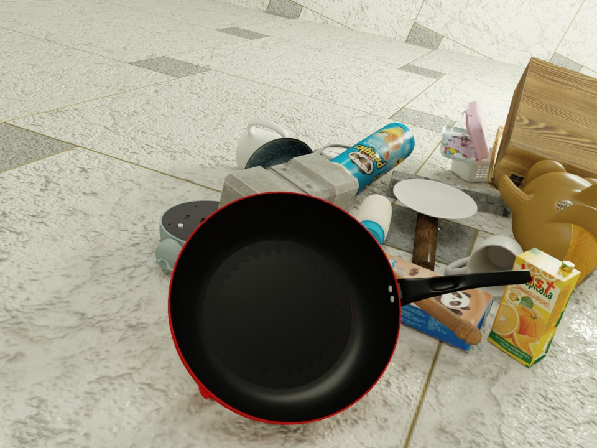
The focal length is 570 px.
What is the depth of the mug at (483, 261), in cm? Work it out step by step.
Edges: (446, 266), (503, 293)
Real size across the view ~ 8.6 cm
Size in pixels = sqrt((503 - 446)**2 + (293 - 266)**2) = 63 px
Distance from the camera = focal length * real size / size in pixels = 570 * 8.6 / 63 = 77.8 cm
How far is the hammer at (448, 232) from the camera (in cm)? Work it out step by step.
Edges: (392, 216), (510, 216)
Real size across the view ~ 18.2 cm
Size in pixels = 510 - 392 = 118 px
Distance from the camera = focal length * real size / size in pixels = 570 * 18.2 / 118 = 87.9 cm
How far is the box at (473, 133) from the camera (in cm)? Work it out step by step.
Edges: (470, 101), (471, 161)
Real size across the view ~ 11.8 cm
Size in pixels = sqrt((471 - 470)**2 + (161 - 101)**2) = 60 px
Distance from the camera = focal length * real size / size in pixels = 570 * 11.8 / 60 = 112.1 cm
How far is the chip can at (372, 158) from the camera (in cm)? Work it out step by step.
Edges: (349, 172), (409, 129)
Real size across the view ~ 12.7 cm
Size in pixels = sqrt((409 - 349)**2 + (172 - 129)**2) = 74 px
Distance from the camera = focal length * real size / size in pixels = 570 * 12.7 / 74 = 97.8 cm
